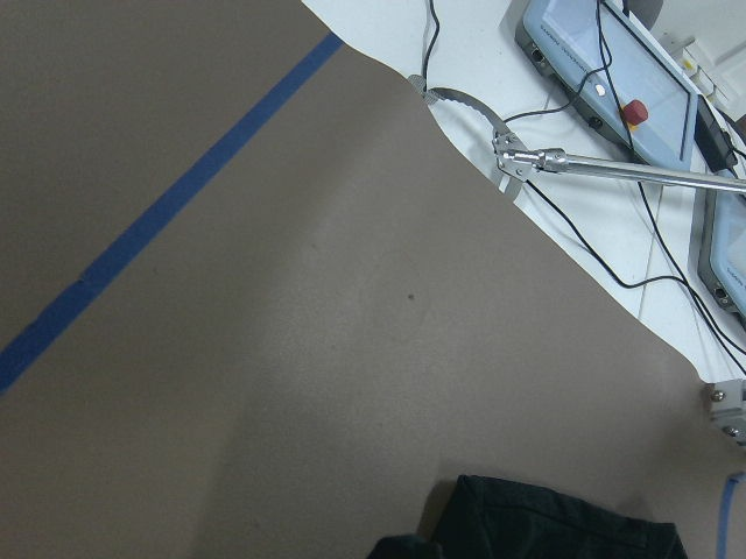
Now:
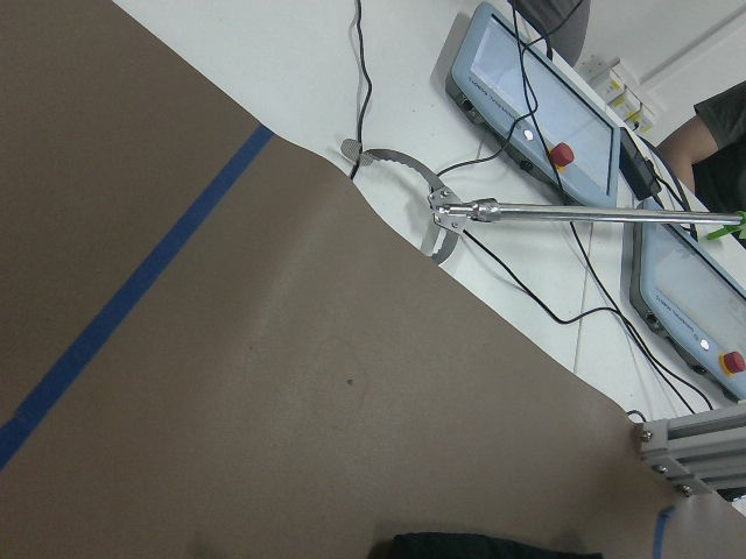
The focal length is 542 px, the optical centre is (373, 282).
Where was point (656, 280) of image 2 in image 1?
[729, 254]
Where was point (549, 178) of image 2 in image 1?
[619, 137]
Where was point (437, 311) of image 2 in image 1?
[504, 240]
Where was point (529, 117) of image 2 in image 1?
[603, 71]
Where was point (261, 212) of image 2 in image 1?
[329, 117]
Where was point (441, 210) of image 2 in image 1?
[505, 155]
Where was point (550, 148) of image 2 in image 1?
[623, 105]
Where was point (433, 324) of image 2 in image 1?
[499, 252]
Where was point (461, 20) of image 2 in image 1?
out of view
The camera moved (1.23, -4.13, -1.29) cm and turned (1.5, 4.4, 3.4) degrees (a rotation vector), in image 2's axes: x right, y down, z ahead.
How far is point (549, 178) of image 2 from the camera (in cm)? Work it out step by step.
Same point in image 1: (619, 137)
Lens distortion: small
Corrected for the turn = (619, 137) rotated by (-1.5, -4.4, -3.4) degrees = (561, 144)
Parallax in y = 144 - 178 = -34 px
Pixels from centre = 144 - 282 = -138 px
Depth = (focal length * move down - pixels from centre * move ahead) / parallax = (542 * (-4.13) - (-138) * (-1.29)) / (-34) = (-2238.46 - 178.02) / (-34) = -2416.48 / (-34) = 71.1 cm
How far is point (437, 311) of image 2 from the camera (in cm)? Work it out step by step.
Same point in image 1: (504, 240)
Lens distortion: small
Corrected for the turn = (504, 240) rotated by (-1.5, -4.4, -3.4) degrees = (458, 248)
Parallax in y = 248 - 311 = -63 px
Pixels from centre = 248 - 282 = -34 px
Depth = (focal length * move down - pixels from centre * move ahead) / parallax = (542 * (-4.13) - (-34) * (-1.29)) / (-63) = (-2238.46 - 43.86) / (-63) = -2282.32 / (-63) = 36.2 cm
